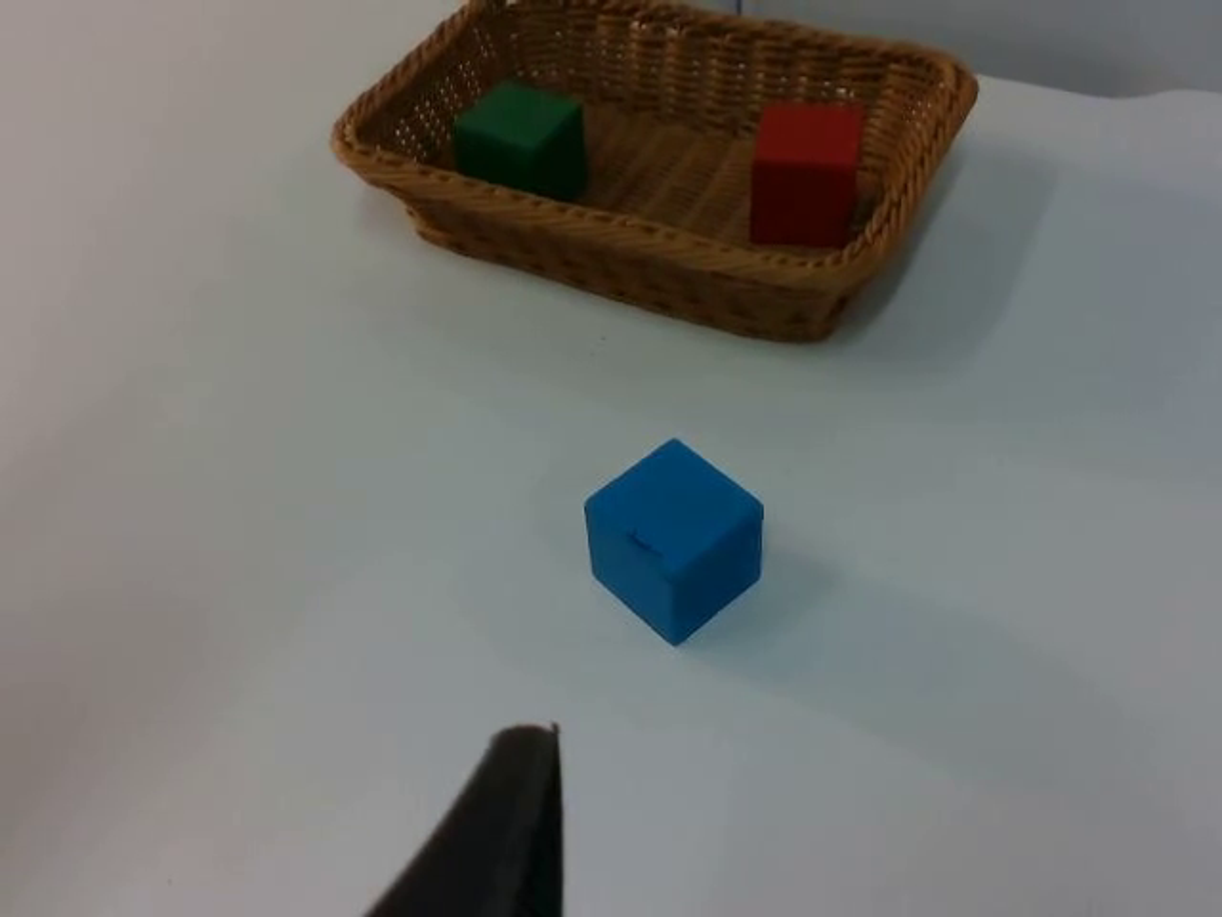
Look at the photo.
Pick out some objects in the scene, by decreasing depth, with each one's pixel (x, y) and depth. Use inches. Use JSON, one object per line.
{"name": "brown wicker basket", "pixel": [674, 96], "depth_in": 26.3}
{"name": "green cube", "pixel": [518, 136], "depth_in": 23.0}
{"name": "red cube", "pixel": [806, 157], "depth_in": 21.8}
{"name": "blue cube", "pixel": [673, 537], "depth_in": 17.0}

